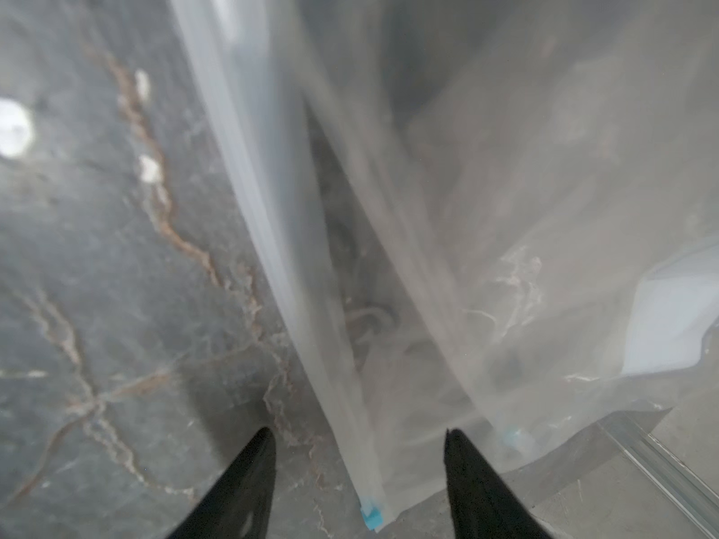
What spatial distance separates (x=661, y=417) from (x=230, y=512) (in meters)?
0.631

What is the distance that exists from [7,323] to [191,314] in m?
0.030

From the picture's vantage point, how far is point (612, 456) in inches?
17.61

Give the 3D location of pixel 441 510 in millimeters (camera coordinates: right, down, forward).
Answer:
(61, 166, 221)

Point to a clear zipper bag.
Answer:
[534, 210]

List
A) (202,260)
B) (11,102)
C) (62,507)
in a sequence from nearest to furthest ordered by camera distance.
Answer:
(11,102), (202,260), (62,507)

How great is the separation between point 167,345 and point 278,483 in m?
0.040

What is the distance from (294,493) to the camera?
12.4 cm

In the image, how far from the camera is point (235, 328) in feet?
0.248

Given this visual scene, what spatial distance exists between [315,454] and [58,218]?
103mm

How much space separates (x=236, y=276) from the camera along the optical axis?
0.226 ft

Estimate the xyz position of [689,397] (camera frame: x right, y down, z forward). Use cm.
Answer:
(47.8, 17.3, 42.6)

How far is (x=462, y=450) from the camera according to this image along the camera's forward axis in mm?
81

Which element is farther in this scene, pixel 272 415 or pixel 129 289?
pixel 272 415

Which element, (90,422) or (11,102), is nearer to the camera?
(11,102)

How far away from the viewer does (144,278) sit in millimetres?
63

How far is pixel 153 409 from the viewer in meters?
0.080

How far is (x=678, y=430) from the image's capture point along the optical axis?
44.6 centimetres
